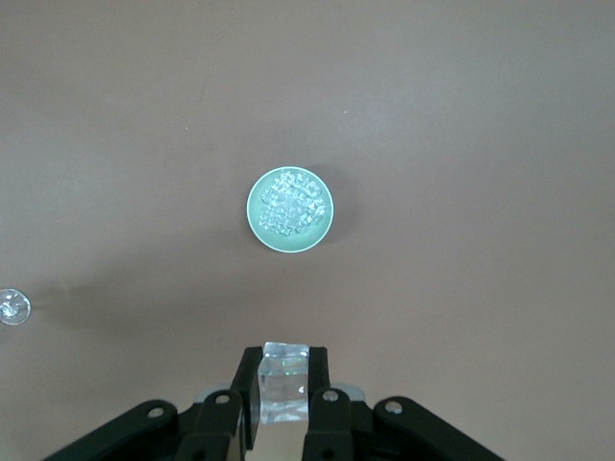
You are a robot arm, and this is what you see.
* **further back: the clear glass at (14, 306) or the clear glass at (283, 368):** The clear glass at (14, 306).
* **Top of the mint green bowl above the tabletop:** 39 millimeters.
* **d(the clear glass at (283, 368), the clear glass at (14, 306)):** 755 millimeters.
